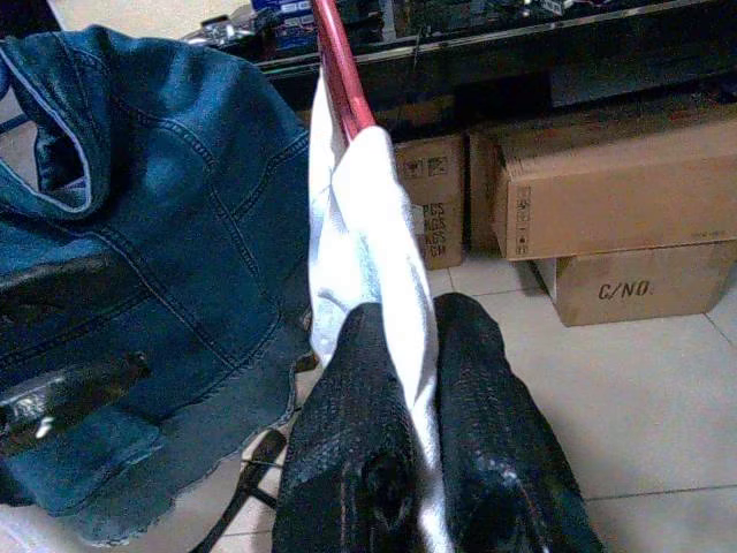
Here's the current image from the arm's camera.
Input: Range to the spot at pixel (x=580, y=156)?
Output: 32.8 in.
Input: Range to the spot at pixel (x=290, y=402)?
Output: 18.4 in.
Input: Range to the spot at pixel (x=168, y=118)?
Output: 11.8 in.
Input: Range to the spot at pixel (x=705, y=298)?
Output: 38.4 in.
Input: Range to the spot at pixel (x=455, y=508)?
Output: 2.3 in.
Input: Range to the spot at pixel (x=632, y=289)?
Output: 37.7 in.
